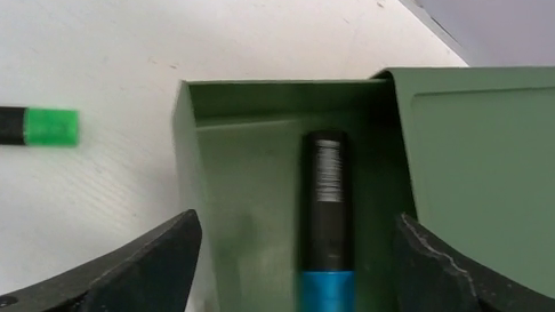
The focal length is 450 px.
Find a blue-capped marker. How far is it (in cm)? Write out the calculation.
Position in the image: (329, 245)
Edges: (307, 233), (352, 233)
Apparent size = 352 - 307 = 45 px
Physical size ~ 2.4 cm
Distance from the camera = focal length * physical size / apparent size = 450 * 2.4 / 45 = 24.0 cm
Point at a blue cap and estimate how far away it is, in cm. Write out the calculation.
Position in the image: (327, 290)
Edges: (303, 304), (353, 304)
Apparent size = 353 - 303 = 50 px
Physical size ~ 2.6 cm
Distance from the camera = focal length * physical size / apparent size = 450 * 2.6 / 50 = 23.4 cm
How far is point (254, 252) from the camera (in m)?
0.227
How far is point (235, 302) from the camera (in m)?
0.220
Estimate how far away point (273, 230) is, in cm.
23.4
